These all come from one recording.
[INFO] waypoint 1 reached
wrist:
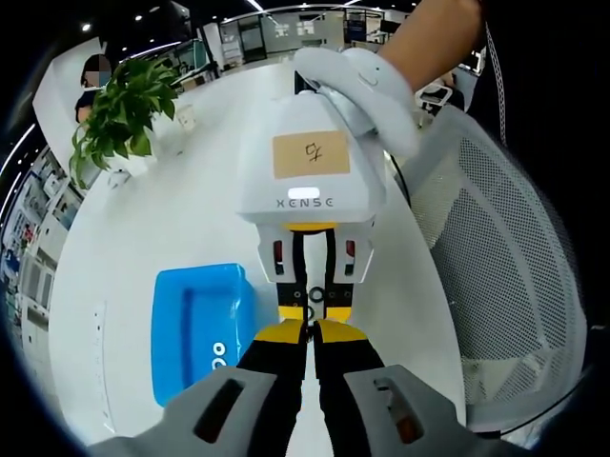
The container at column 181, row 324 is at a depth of 19.8 centimeters.
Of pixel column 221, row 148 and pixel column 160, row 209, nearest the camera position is pixel column 160, row 209.
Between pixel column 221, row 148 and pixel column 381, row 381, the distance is 50.4 centimeters.
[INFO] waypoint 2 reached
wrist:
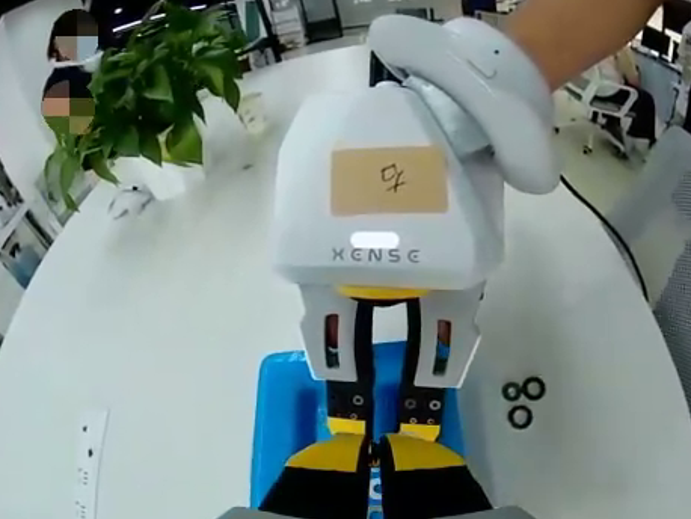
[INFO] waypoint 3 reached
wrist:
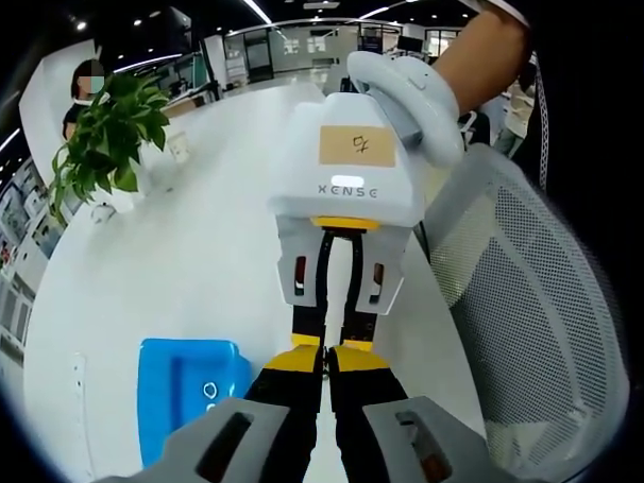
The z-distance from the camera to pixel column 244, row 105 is 93.4 centimeters.
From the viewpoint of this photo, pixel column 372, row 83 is 7.1 centimeters away.
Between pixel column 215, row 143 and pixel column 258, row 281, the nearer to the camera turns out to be pixel column 258, row 281.
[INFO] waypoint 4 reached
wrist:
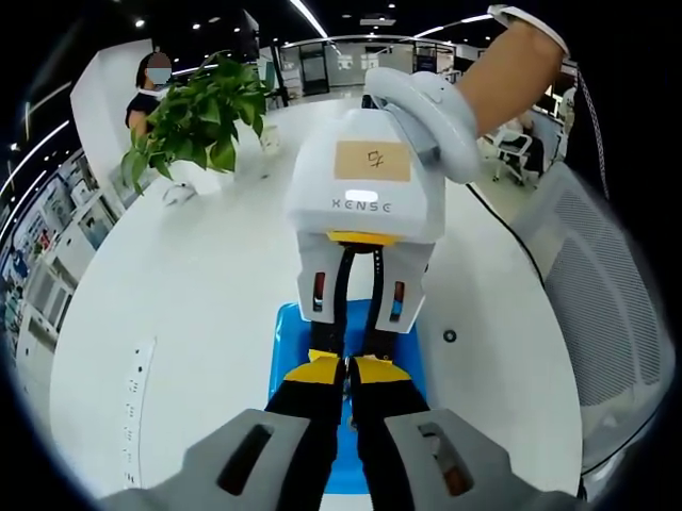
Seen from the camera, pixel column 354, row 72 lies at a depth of 411.5 centimeters.
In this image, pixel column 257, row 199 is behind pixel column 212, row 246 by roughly 8.4 centimeters.
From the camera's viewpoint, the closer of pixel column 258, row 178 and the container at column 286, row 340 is the container at column 286, row 340.
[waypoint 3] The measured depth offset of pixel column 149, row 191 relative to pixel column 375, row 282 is 32.4 centimeters.
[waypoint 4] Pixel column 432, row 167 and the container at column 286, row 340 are 17.7 centimeters apart.
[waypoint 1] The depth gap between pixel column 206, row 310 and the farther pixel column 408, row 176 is 8.3 centimeters.
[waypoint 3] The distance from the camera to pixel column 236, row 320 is 23.8 centimeters.
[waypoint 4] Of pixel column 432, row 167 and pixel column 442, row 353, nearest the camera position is pixel column 432, row 167.
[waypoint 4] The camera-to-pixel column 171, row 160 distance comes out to 36.4 centimeters.
